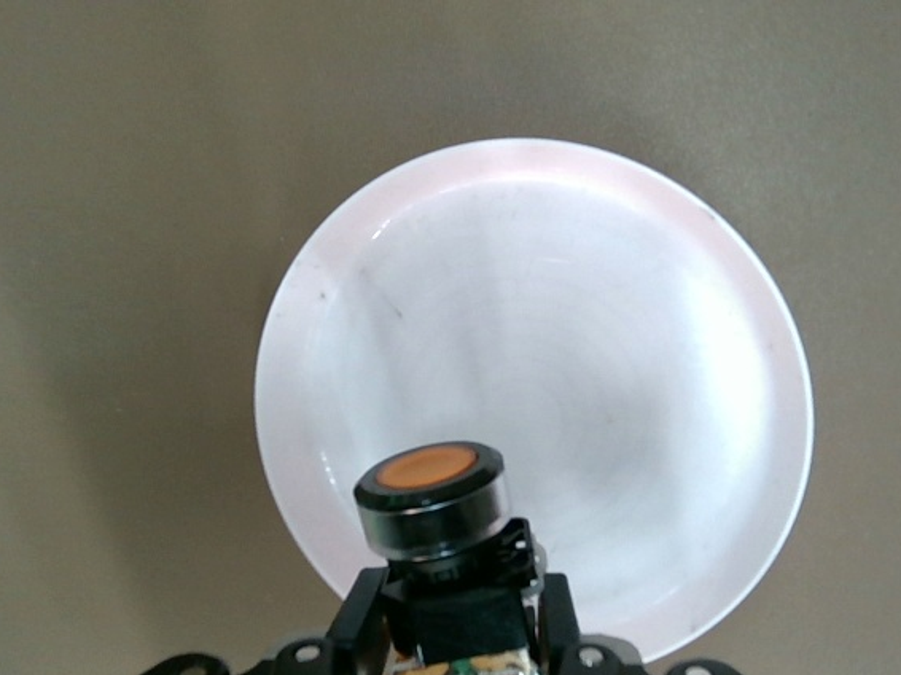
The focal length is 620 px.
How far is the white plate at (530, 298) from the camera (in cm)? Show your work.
Real size ≈ 18.4 cm
Opposite edges: (264, 328), (811, 444)
Size in the image = √((811 - 264)² + (444 - 328)²) = 559 px
Depth = focal length · real size / size in the image = 620 · 18.4 / 559 = 20.4 cm
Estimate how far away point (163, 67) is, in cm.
21.7
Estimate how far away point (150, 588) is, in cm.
27.0
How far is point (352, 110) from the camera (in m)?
0.208
